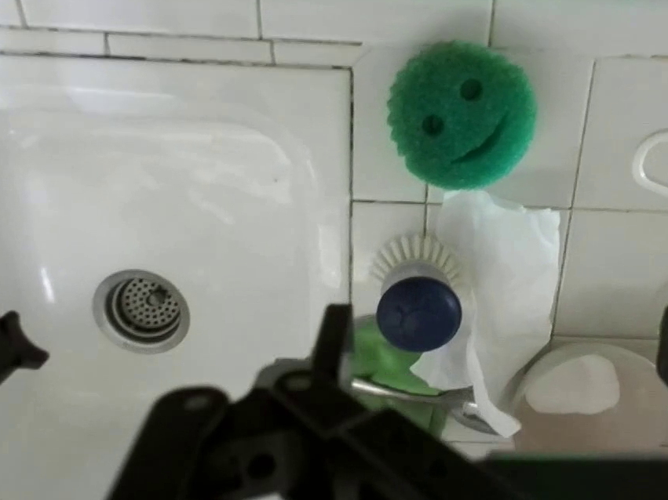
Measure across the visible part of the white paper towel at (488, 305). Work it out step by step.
Actual size: about 14.2 cm
Edge pixels: (474, 391), (506, 202)
Size in the image = sqrt((506 - 474)^2 + (391 - 202)^2) = 192 px
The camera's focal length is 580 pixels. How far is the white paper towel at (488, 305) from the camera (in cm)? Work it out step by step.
Depth = focal length * actual size / size in the image = 580 * 14.2 / 192 = 42.9 cm
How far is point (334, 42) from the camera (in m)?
0.39
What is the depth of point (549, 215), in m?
0.40
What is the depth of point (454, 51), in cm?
36.5
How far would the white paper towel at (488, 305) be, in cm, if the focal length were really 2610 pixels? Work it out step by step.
Depth = focal length * actual size / size in the image = 2610 * 14.2 / 192 = 193.0 cm
